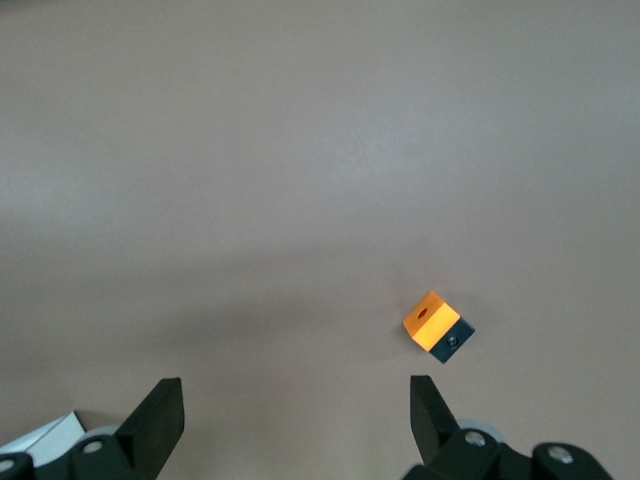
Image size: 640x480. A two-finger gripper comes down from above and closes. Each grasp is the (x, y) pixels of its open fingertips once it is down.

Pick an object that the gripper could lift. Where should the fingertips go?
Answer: [[417, 345], [461, 309]]

